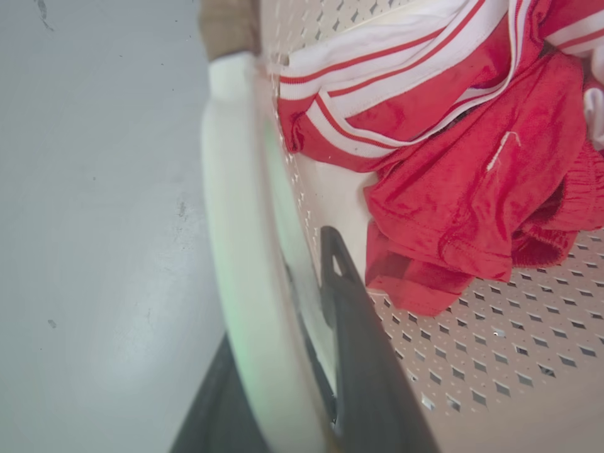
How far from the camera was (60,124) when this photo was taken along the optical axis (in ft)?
1.347

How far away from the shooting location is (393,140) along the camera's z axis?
23.5 cm

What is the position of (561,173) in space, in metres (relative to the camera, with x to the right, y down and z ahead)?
(0.181, -0.037, 0.202)

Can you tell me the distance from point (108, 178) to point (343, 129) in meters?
0.365

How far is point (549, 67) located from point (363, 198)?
16.4cm

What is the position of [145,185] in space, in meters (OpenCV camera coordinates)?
(-0.221, -0.059, 0.441)

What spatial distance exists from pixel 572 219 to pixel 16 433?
61.1 centimetres

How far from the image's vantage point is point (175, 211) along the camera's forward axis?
17.26 inches

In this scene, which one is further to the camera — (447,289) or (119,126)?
(119,126)

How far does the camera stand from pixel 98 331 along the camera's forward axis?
1.454ft

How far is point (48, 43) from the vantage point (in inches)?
15.19

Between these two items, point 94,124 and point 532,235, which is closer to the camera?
point 532,235

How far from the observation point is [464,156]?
22.8 cm

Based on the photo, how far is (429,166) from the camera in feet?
0.789

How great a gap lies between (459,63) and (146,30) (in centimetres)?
39.7

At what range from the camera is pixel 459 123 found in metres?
0.227
